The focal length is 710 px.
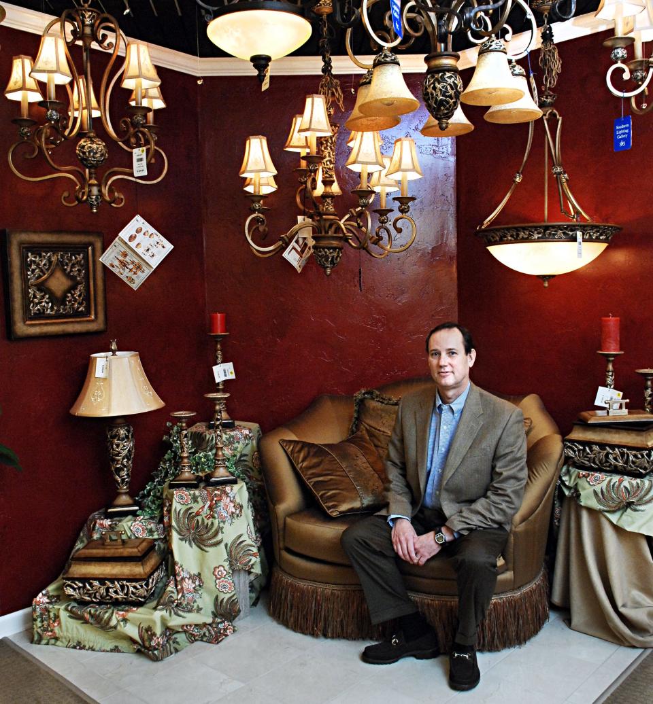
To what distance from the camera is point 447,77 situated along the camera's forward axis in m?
1.72

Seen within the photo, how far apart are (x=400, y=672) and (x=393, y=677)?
0.04 meters

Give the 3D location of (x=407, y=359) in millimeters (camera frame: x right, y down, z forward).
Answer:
(470, 41, 4109)

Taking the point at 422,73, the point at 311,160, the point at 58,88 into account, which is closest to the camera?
the point at 311,160

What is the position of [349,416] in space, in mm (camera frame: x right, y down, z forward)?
(122, 349, 3814)

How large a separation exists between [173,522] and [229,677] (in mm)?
705

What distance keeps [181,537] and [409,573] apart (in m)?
1.02

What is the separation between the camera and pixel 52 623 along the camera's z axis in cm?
308

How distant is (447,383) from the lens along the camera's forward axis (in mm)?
2947

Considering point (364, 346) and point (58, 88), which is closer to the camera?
point (58, 88)

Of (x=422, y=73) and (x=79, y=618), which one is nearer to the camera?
(x=79, y=618)

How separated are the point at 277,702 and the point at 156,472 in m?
1.43

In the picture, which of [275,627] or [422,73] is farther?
[422,73]

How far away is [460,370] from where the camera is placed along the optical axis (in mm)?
2949

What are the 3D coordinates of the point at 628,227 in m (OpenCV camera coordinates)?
(1.42, -0.58, 3.34)

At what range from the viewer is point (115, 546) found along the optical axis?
3082 mm

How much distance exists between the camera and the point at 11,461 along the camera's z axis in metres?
2.86

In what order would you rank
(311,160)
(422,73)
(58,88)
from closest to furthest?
(311,160), (58,88), (422,73)

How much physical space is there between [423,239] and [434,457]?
151 centimetres

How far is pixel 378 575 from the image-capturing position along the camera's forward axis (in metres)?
2.86

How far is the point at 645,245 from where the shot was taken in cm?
329

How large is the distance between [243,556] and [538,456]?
138 centimetres

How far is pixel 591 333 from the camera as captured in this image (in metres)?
3.55
